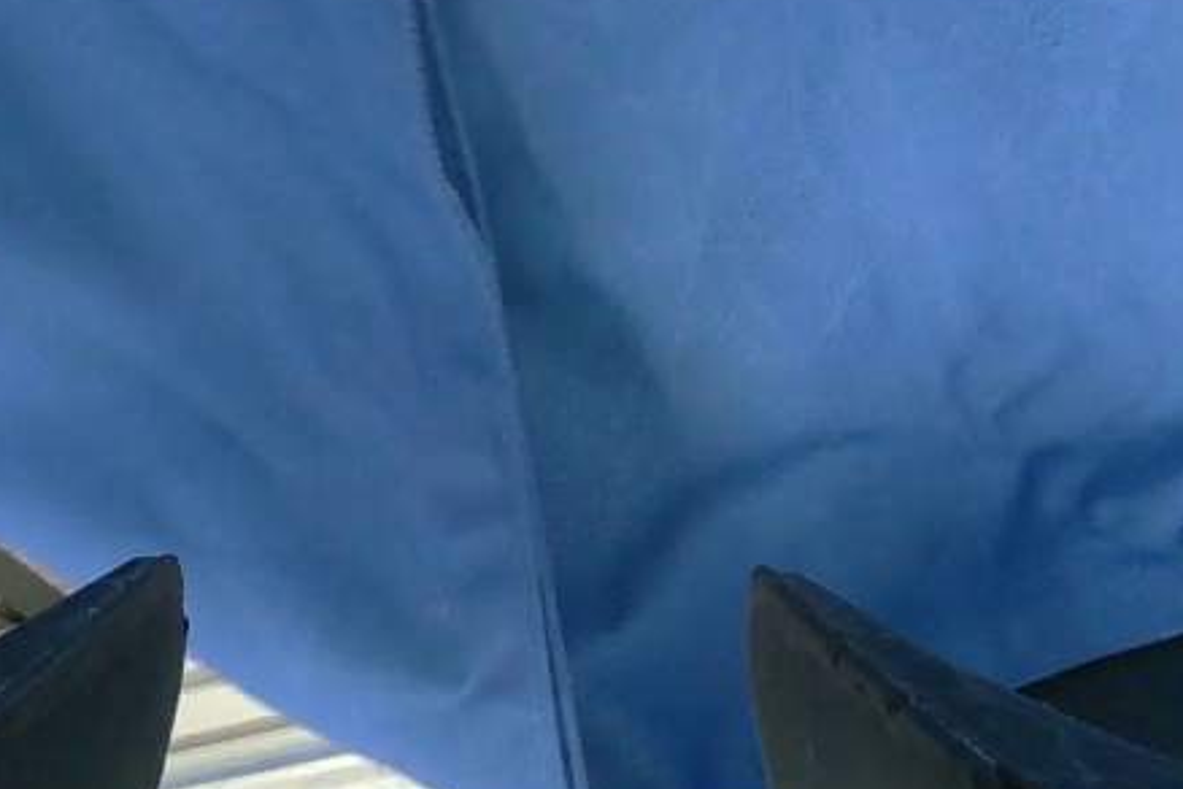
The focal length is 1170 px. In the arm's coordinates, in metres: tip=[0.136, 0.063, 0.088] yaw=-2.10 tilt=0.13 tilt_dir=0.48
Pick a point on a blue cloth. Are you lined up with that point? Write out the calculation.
Blue cloth: pixel (509, 206)
Going straight down, the gripper lands at: (509, 247)
Gap right in the image ≈ -0.001 m
Gap up in the image ≈ 0.005 m
Image right, in the arm's axes = (cos(yaw), sin(yaw)) = (cos(-2.10), sin(-2.10)) = (-0.505, -0.863)
Image up, in the arm's axes = (-sin(yaw), cos(yaw)) = (0.863, -0.505)
Move = gap right × image right + gap up × image up = -0.001 × (-0.505, -0.863) + 0.005 × (0.863, -0.505) = (0.005, -0.002) m
Target = tip + move = (0.136, 0.063) + (0.005, -0.002) = (0.141, 0.061) m
Distance to move = √(0.005² + (-0.002)²) = 0.005 m
Lined up (within 0.02 m)? 0.005 < 0.02, so yes
